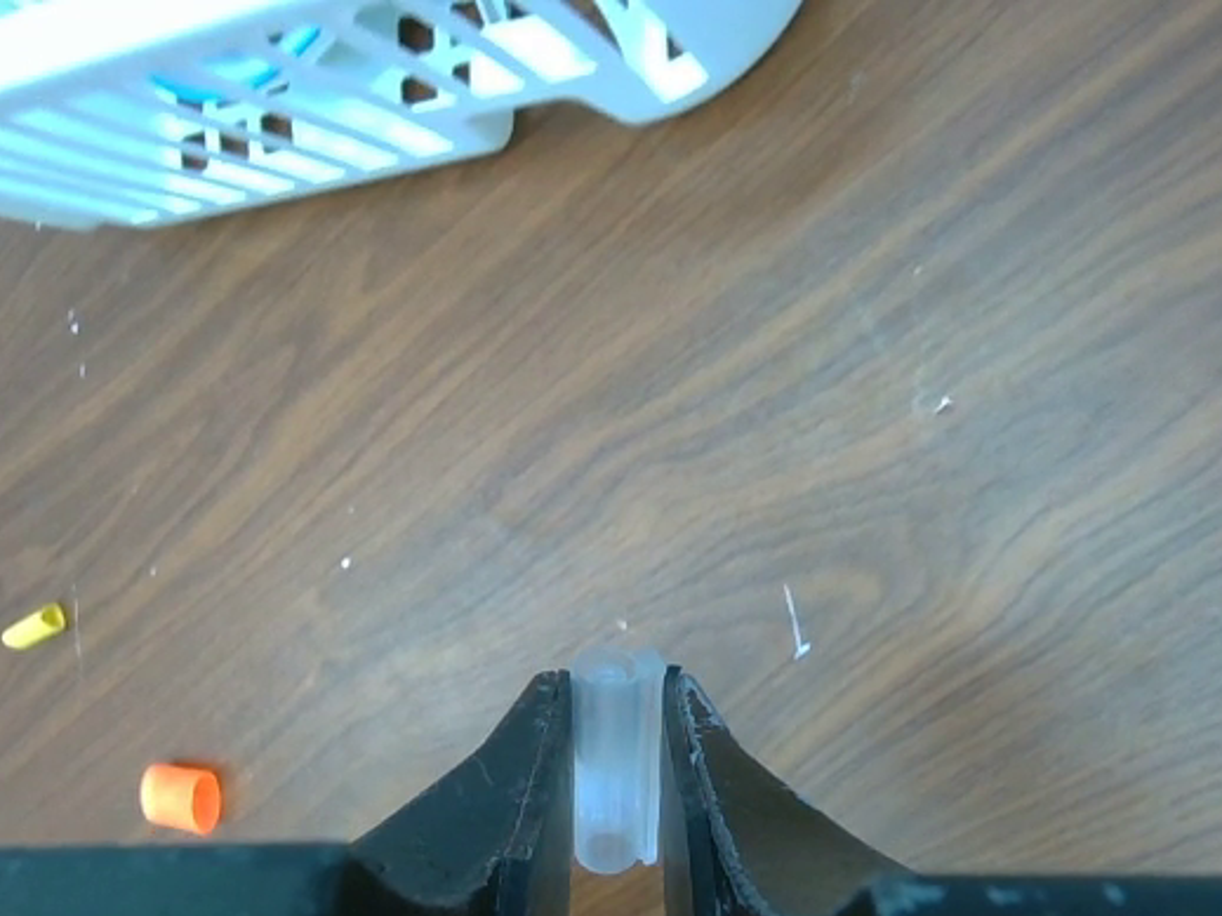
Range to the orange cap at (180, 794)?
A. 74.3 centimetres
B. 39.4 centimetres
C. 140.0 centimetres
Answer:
B. 39.4 centimetres
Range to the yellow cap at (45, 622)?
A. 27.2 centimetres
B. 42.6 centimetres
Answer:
B. 42.6 centimetres
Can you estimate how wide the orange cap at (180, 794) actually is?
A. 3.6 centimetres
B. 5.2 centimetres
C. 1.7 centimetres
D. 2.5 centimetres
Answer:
A. 3.6 centimetres
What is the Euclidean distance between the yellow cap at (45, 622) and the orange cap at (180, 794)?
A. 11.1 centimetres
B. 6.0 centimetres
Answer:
A. 11.1 centimetres
